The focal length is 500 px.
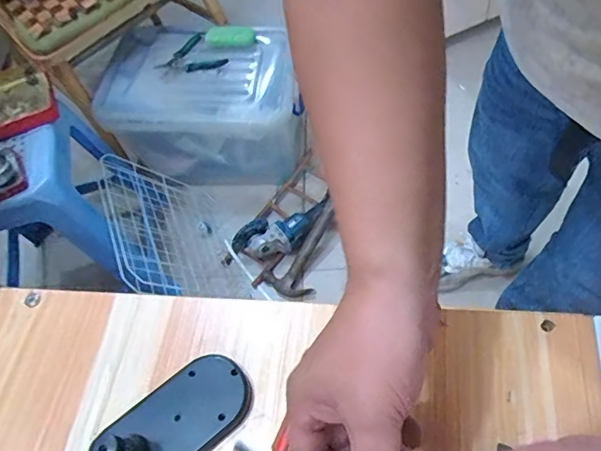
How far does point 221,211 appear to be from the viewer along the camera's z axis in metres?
1.432

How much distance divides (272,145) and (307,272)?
0.359 meters

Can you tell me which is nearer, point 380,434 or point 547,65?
point 380,434

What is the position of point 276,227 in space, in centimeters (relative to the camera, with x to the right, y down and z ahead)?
(-5.5, 0.6, 126.4)

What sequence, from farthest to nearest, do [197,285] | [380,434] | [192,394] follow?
[197,285]
[192,394]
[380,434]

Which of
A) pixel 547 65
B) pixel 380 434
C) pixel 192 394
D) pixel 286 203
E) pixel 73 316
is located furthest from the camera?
pixel 286 203

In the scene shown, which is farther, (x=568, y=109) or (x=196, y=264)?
(x=196, y=264)

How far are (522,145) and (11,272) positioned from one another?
135.4 cm

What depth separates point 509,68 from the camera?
0.626 m

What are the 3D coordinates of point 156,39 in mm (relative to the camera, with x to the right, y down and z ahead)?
(-366, -480, 1379)

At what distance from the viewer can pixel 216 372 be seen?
410mm

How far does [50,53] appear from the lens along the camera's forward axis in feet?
4.030

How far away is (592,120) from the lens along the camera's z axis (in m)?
0.367

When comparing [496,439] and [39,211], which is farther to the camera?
[39,211]

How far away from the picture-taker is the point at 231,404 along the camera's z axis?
395 mm

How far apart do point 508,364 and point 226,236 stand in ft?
3.608

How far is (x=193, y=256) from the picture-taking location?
1302mm

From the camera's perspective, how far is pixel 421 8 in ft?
0.958

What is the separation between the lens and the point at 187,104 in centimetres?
125.4

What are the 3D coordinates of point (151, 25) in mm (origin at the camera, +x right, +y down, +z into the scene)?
(-433, -594, 1582)

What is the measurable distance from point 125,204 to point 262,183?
15.46 inches

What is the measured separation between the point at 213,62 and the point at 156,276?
0.562m
